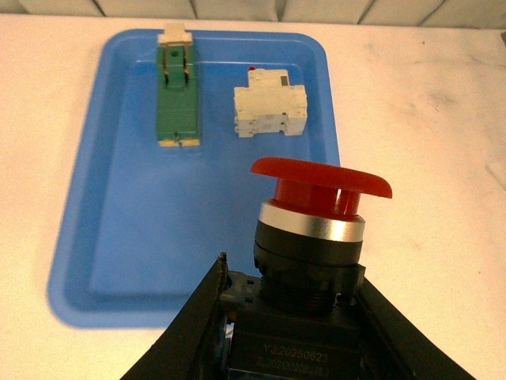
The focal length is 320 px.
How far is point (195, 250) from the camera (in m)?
0.31
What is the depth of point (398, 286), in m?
0.31
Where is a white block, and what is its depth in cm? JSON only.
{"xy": [270, 112], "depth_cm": 32.7}
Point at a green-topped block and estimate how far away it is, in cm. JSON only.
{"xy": [177, 102], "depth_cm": 33.4}
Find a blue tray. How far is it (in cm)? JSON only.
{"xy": [118, 199], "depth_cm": 32.3}
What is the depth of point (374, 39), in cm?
42.4
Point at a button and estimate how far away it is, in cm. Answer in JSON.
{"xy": [311, 237], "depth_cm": 7.5}
